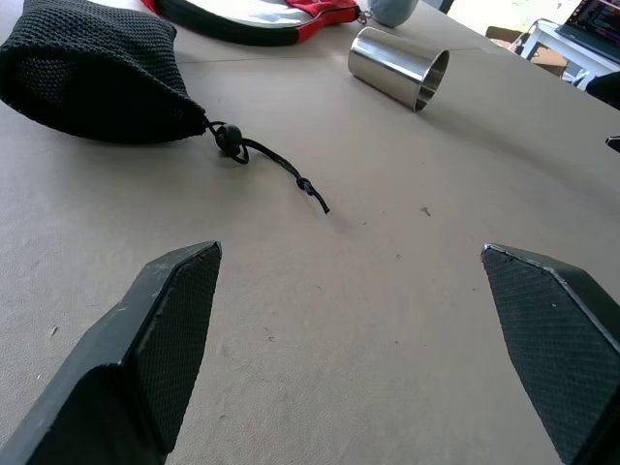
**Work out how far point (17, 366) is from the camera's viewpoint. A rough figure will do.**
about 13 centimetres

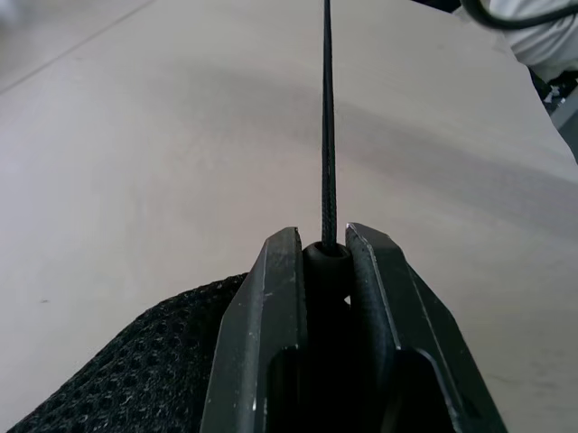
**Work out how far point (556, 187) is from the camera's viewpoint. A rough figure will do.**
about 24 centimetres

